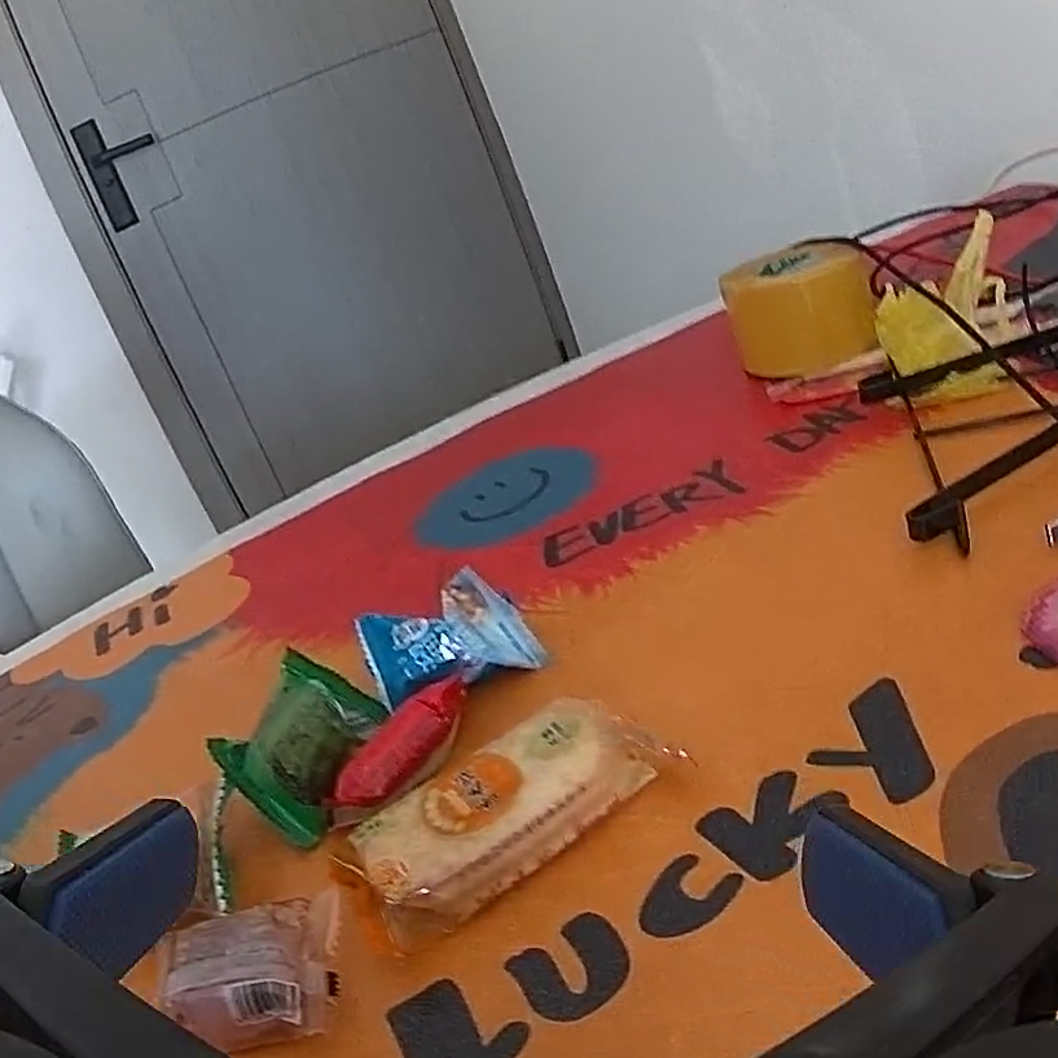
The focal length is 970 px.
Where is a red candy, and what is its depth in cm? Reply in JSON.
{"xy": [403, 742], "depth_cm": 29.9}
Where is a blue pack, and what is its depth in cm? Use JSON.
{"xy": [434, 637], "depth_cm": 32.9}
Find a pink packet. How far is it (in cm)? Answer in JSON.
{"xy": [245, 974], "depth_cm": 23.4}
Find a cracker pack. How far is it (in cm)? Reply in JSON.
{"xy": [504, 812], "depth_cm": 25.3}
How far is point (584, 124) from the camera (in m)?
1.454
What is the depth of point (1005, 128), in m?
0.679
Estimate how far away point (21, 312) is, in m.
1.654
